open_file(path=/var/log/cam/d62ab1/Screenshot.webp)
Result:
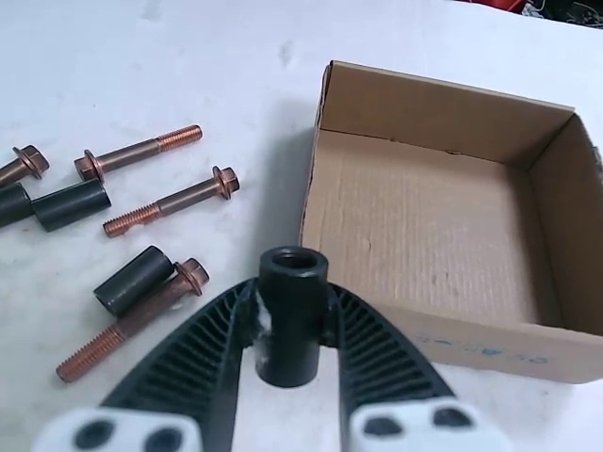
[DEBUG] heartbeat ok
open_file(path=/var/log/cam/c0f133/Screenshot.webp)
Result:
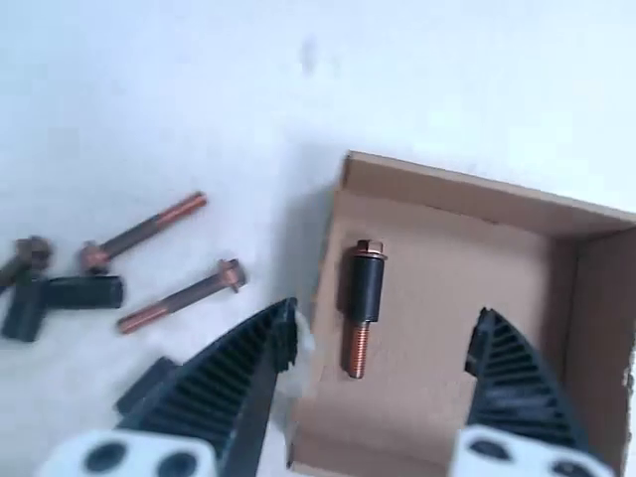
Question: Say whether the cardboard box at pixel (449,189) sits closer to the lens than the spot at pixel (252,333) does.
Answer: no

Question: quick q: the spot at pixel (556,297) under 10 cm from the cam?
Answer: no

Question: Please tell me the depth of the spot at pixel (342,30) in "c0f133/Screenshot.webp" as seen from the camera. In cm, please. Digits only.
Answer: 26.2

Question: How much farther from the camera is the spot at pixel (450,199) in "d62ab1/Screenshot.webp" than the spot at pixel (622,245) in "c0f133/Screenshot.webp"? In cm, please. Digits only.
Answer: 3.6

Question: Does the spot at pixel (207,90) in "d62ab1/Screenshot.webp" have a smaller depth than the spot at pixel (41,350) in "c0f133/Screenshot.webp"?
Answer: no

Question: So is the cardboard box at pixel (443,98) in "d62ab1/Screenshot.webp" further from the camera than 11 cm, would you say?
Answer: yes

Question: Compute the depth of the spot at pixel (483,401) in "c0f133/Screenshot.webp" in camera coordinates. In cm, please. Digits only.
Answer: 8.8

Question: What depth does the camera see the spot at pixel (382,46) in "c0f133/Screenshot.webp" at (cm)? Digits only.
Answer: 26.2

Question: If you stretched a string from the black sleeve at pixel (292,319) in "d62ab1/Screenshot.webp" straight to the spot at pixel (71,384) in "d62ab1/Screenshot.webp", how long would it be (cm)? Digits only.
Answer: 12.6

